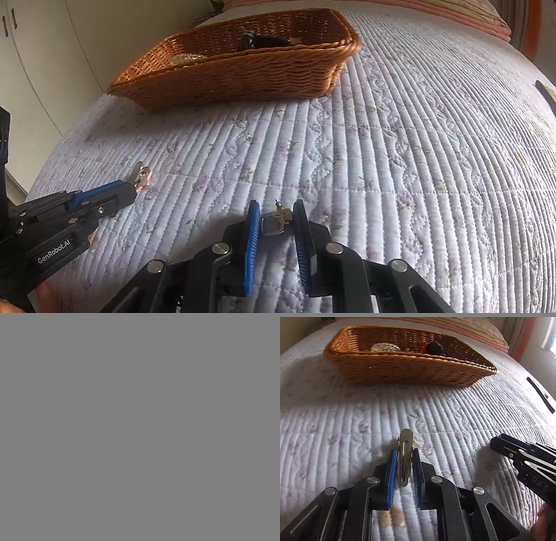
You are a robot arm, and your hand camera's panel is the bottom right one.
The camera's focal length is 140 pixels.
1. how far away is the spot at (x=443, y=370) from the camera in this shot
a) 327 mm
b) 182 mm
b) 182 mm
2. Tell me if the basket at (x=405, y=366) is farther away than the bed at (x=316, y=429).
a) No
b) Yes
b) Yes
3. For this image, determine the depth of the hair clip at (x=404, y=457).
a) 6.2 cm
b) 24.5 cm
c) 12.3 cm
c) 12.3 cm
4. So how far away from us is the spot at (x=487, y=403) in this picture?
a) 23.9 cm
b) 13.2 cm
a) 23.9 cm
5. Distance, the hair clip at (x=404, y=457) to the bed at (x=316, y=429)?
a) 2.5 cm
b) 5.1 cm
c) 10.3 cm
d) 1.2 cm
c) 10.3 cm
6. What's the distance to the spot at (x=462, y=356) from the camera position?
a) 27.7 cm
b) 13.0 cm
a) 27.7 cm
